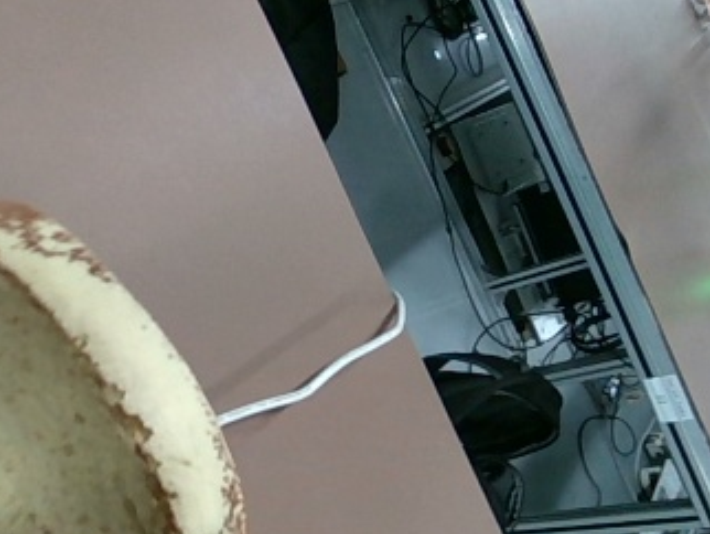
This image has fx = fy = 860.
What distance is the spot at pixel (175,197) from the camera at?
A. 0.63 meters B. 1.14 meters
A
The spot at pixel (47,343) — depth?
A. 0.15 meters B. 0.32 meters
A
Of the spot at pixel (662,519) and the spot at pixel (307,490), is the latter farther from the camera?
A. Yes B. No
B
